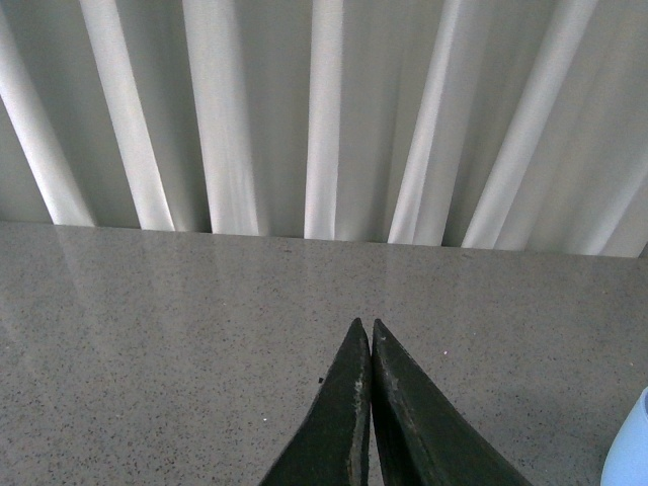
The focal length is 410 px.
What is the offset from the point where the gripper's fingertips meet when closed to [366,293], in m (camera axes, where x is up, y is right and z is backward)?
(-0.038, 0.049, -0.445)

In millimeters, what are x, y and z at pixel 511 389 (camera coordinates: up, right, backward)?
(-147, 198, -421)

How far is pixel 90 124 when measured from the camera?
1.916ft

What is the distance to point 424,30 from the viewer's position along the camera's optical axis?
499 millimetres

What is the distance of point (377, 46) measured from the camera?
49.8 centimetres

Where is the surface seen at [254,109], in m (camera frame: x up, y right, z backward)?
(0.186, -0.092, -0.539)

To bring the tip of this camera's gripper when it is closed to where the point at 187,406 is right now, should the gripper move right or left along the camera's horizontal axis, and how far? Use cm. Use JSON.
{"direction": "left", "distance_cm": 13.9}

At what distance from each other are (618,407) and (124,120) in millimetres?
675

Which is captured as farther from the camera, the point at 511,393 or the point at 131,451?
the point at 511,393

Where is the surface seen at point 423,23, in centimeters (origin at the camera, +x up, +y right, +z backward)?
(27.9, 12.4, -49.6)

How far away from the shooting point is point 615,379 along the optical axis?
0.438m

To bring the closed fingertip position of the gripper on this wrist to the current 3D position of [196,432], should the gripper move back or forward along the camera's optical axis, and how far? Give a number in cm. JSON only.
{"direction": "forward", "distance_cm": 26.1}

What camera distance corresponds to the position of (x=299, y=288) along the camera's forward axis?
21.61 inches

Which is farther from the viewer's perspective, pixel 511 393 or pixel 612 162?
pixel 612 162

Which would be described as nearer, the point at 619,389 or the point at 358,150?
the point at 619,389

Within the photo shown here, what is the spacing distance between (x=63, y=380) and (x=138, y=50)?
15.38 inches

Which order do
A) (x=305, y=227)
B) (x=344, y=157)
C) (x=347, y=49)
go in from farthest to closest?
(x=305, y=227) → (x=344, y=157) → (x=347, y=49)

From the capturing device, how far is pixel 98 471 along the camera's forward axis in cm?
33.0

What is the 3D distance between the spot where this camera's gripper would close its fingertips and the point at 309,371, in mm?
346

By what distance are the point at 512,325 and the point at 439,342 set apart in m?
0.107

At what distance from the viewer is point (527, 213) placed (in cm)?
61.5

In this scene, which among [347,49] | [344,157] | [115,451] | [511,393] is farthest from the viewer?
[344,157]

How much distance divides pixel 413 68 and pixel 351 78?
91 millimetres

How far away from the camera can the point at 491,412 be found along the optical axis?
39.6 cm

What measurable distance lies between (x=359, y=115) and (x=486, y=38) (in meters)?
0.173

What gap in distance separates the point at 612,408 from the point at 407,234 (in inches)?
13.37

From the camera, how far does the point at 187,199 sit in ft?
2.103
